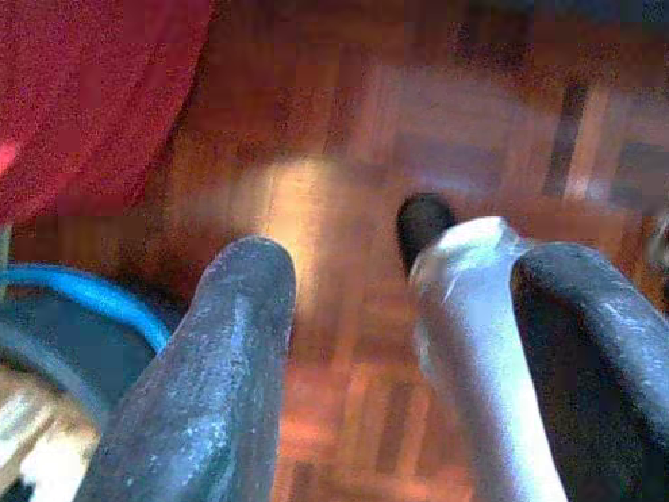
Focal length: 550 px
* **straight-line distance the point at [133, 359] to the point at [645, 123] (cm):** 59.8
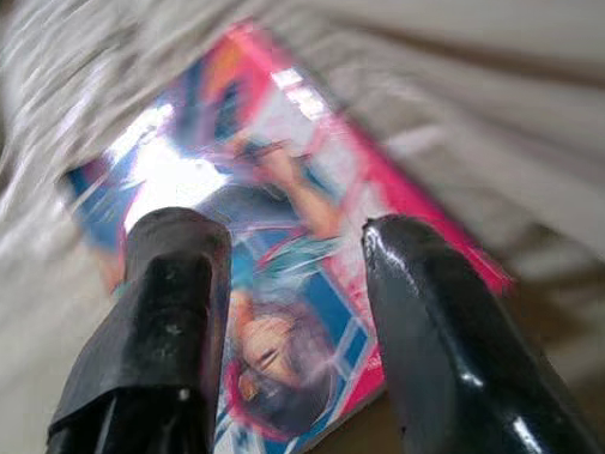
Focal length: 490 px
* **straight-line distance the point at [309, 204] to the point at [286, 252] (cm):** 2.6
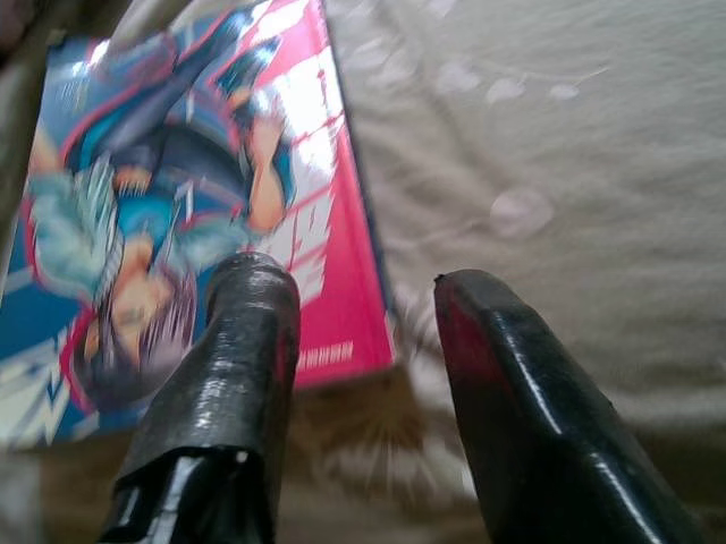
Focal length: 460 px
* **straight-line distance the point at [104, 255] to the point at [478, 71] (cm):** 18.4
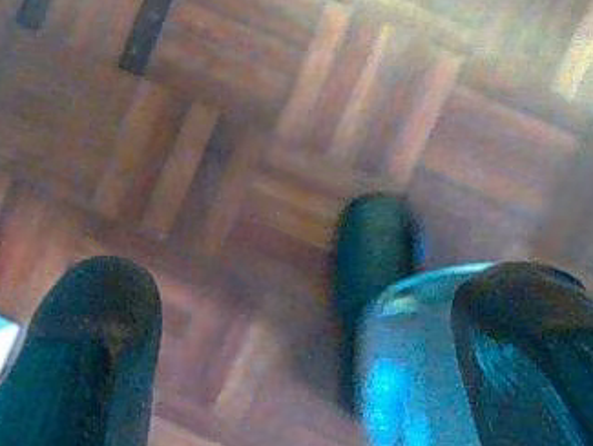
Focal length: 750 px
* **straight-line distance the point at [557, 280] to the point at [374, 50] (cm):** 59.1
